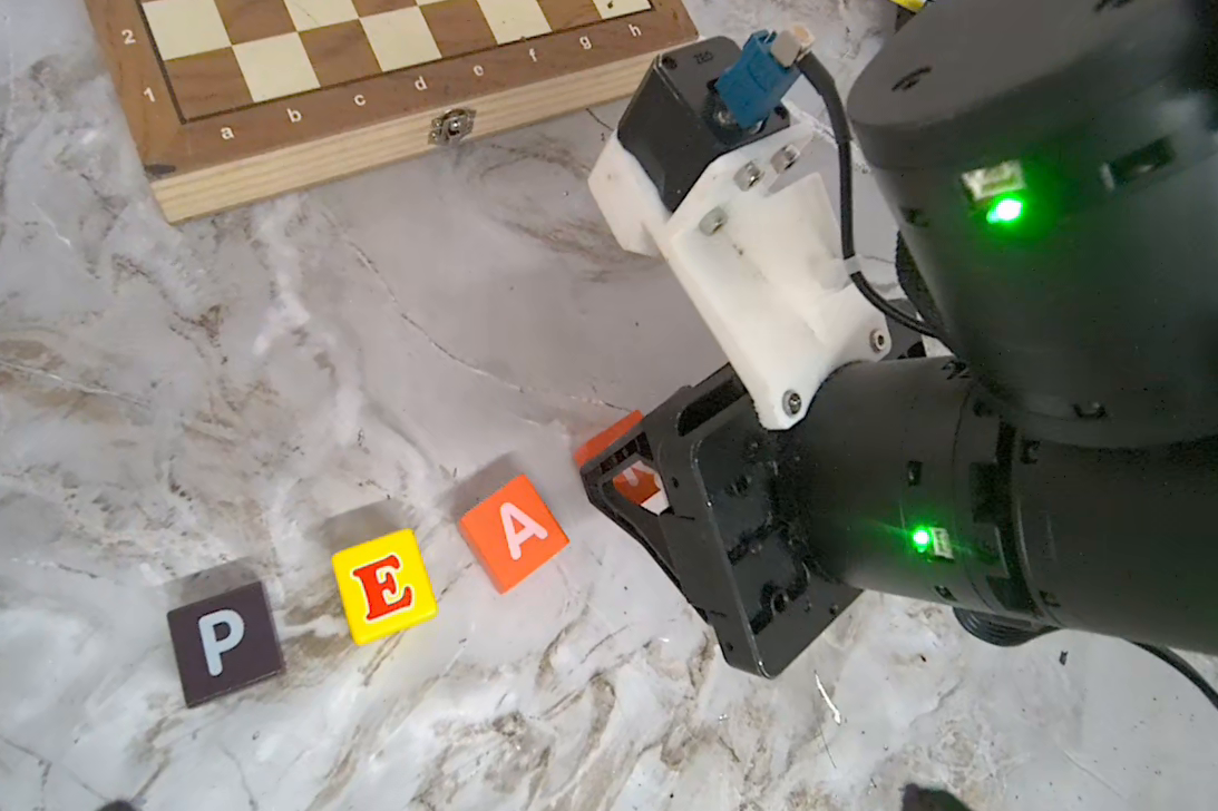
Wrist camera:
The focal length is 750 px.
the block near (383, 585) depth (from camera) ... 10in
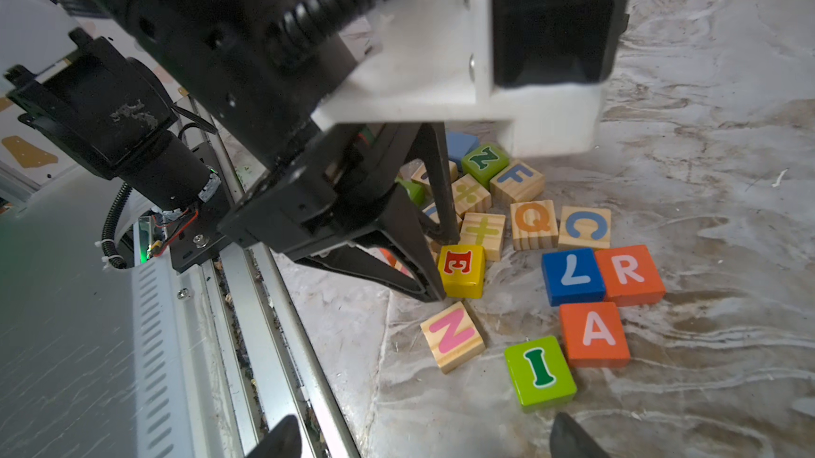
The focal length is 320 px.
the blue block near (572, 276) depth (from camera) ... 7in
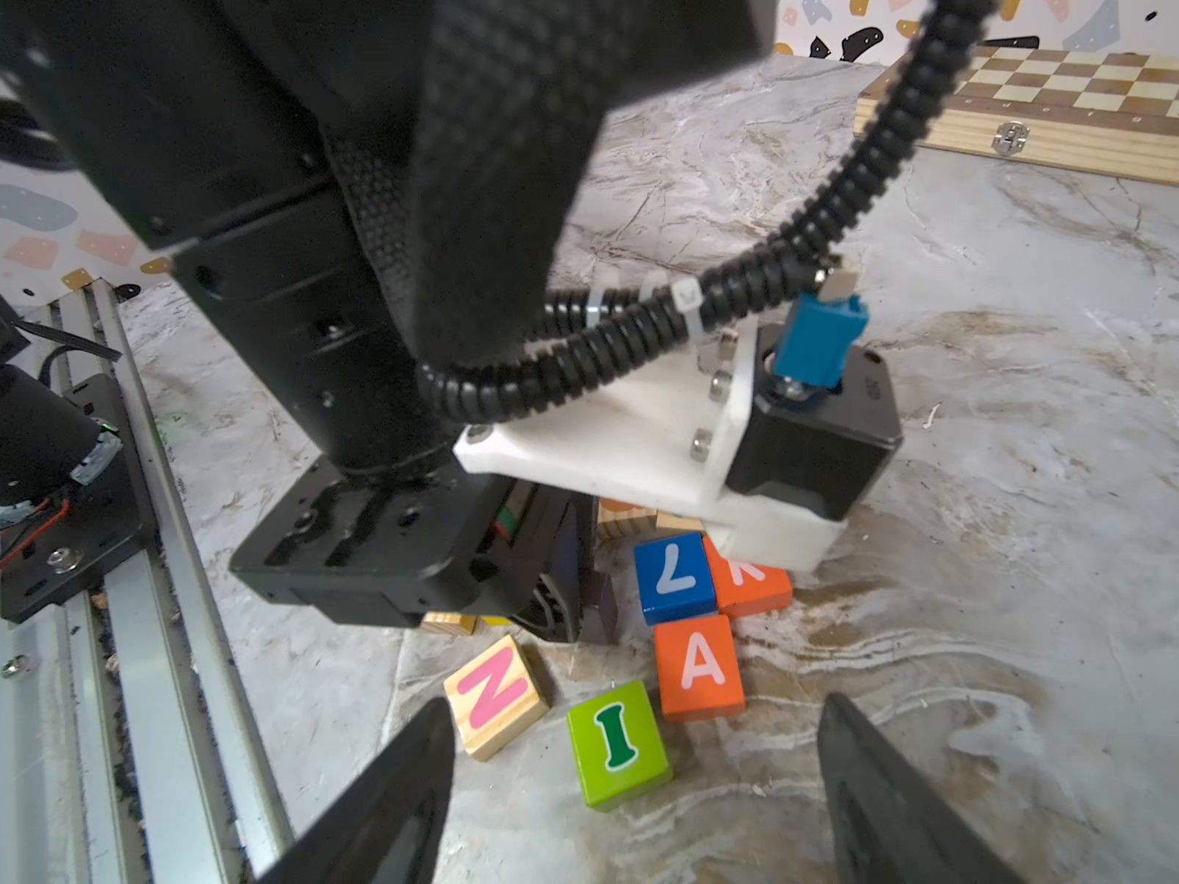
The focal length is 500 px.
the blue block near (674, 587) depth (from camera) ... 8in
